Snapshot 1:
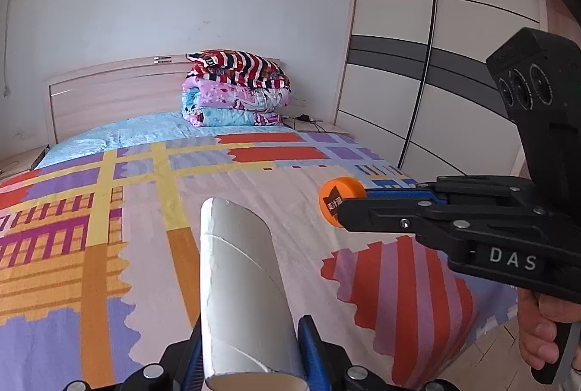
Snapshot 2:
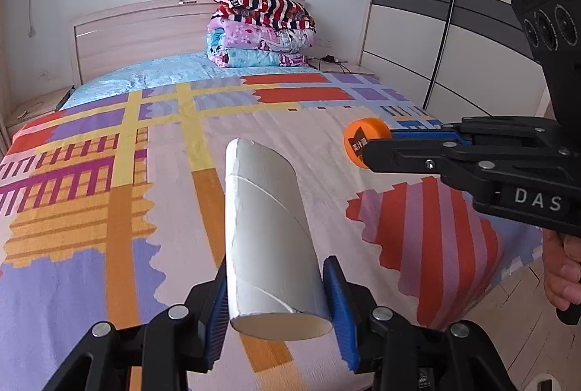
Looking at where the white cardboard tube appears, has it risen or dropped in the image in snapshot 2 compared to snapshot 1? risen
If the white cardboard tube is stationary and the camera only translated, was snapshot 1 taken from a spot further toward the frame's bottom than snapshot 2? no
